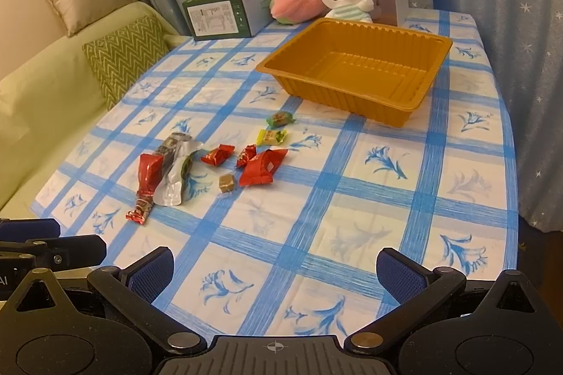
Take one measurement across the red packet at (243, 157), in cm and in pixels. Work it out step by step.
Actual size ~ 3.9 cm
Edges: (235, 166), (255, 146)
Apparent size = sqrt((255 - 235)**2 + (166 - 146)**2) = 28 px
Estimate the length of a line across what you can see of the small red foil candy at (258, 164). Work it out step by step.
Actual size ~ 3.5 cm
Edges: (249, 160), (273, 172)
Apparent size = sqrt((273 - 249)**2 + (172 - 160)**2) = 27 px
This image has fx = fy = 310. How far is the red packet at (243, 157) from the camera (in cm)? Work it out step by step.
Depth = focal length * actual size / apparent size = 310 * 3.9 / 28 = 43.2 cm
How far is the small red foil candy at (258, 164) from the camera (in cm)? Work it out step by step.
Depth = focal length * actual size / apparent size = 310 * 3.5 / 27 = 40.2 cm
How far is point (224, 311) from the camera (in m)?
0.300
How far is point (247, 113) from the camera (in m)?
0.528
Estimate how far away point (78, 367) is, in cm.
4.2
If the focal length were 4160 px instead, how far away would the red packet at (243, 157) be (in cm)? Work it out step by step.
Depth = focal length * actual size / apparent size = 4160 * 3.9 / 28 = 579.4 cm
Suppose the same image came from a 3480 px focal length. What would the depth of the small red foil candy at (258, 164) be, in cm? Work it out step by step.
Depth = focal length * actual size / apparent size = 3480 * 3.5 / 27 = 451.1 cm
